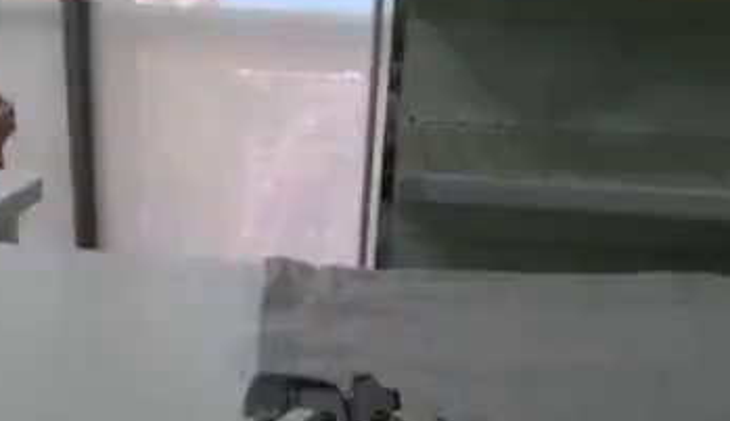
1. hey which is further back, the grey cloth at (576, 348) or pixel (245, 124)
Pixel (245, 124)
